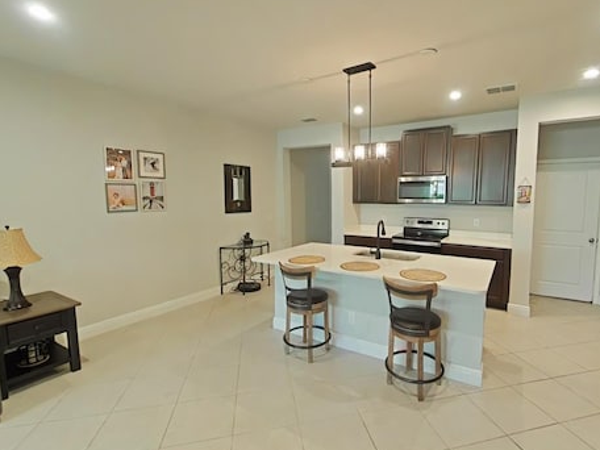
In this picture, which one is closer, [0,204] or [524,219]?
[0,204]

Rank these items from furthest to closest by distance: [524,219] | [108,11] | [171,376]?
[524,219] → [171,376] → [108,11]

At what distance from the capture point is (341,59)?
9.19ft

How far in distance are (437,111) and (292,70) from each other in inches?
92.6

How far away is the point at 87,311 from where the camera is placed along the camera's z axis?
3.79 metres

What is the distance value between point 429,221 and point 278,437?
12.9ft

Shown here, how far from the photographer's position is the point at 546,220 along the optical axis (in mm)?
4383

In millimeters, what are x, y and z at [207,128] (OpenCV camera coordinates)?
(-1285, -1386, 4863)

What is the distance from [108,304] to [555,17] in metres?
4.84

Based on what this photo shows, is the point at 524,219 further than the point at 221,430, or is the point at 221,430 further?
the point at 524,219

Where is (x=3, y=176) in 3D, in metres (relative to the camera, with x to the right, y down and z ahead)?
(-2.56, -0.42, 3.19)

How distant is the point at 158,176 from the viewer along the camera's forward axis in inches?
171

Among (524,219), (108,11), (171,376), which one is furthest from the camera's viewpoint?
(524,219)

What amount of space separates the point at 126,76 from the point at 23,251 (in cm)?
185

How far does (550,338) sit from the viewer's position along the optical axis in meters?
3.21

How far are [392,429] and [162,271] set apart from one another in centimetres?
341

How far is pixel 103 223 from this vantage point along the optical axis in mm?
3859

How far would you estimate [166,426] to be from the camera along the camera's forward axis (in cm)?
232

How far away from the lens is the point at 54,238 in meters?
3.52

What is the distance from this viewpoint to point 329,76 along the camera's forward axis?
10.6 feet

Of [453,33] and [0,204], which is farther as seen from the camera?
[0,204]

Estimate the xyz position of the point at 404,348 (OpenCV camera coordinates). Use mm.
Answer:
(980, 1132, 2942)

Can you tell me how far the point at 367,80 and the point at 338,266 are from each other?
1.91 m
